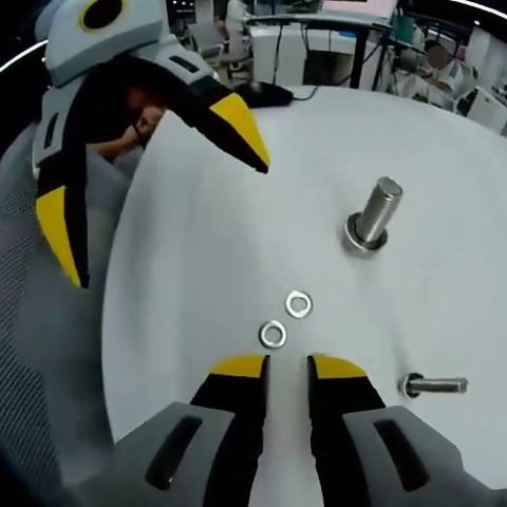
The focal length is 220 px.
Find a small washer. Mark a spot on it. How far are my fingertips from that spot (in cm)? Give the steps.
Where the fingertips would meet: at (285, 360), depth ≈ 12.5 cm
Small washer: at (274, 324), depth ≈ 14.9 cm
Ahead = object depth − fingertip depth = 14.9 − 12.5 = 2.4 cm
Right of the fingertips ≈ -0.7 cm
Down from the fingertips ≈ -1.6 cm
Straight-line distance = √(ahead² + right² + down²) = √(2.4² + (-0.7)² + (-1.6)²) = 3.0 cm
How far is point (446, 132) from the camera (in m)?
0.304
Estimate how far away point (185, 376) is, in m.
0.130
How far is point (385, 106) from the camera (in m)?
0.326
